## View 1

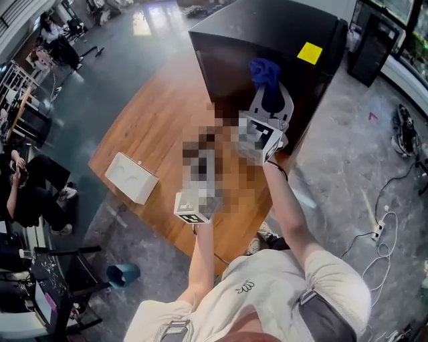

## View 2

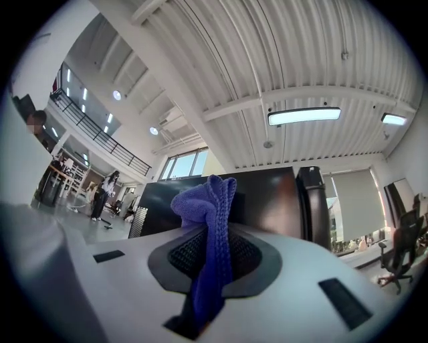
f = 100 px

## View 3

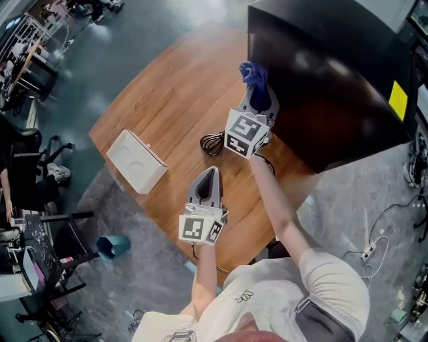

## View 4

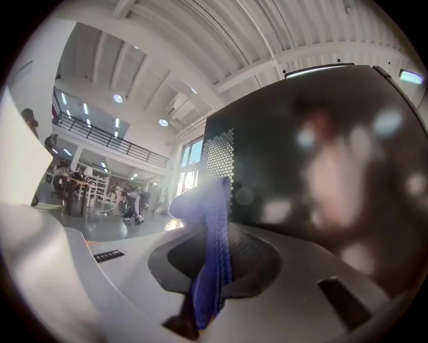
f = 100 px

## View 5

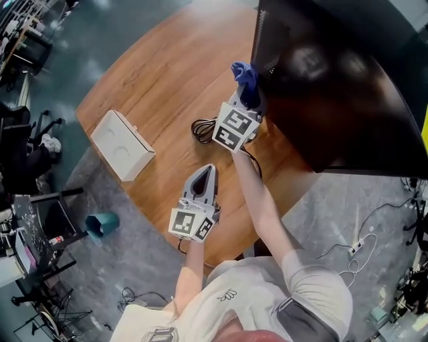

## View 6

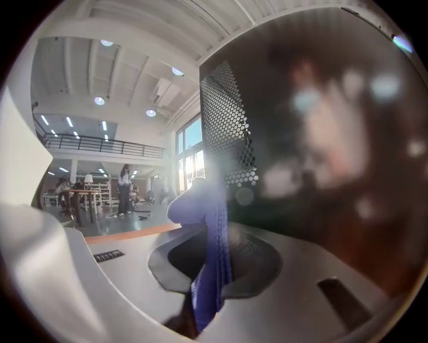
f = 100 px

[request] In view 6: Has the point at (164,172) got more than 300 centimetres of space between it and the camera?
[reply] Yes.
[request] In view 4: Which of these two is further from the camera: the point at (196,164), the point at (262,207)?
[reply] Between the point at (262,207) and the point at (196,164), the one that lies farther from the camera is the point at (196,164).
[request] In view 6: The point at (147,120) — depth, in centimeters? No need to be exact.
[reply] The point at (147,120) sits 521 centimetres from the camera.
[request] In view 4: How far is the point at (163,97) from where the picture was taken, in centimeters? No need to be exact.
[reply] The distance from the camera to the point at (163,97) is 442 centimetres.
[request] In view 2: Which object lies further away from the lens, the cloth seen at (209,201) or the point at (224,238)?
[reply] Of the two, the cloth seen at (209,201) and the point at (224,238), the farther is the cloth seen at (209,201).
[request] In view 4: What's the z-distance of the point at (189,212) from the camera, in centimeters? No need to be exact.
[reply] Looking through the camera, the point at (189,212) is about 10 centimetres away.
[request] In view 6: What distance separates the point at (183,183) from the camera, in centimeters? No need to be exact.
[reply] The camera sees the point at (183,183) at a depth of 552 centimetres.
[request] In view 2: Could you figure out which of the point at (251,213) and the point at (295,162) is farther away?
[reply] Comparing the point at (295,162) and the point at (251,213), the more distant object is the point at (295,162).
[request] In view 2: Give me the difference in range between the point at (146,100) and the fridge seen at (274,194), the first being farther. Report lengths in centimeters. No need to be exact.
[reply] The depth of the point at (146,100) exceeds that of the fridge seen at (274,194) by 420 centimetres.
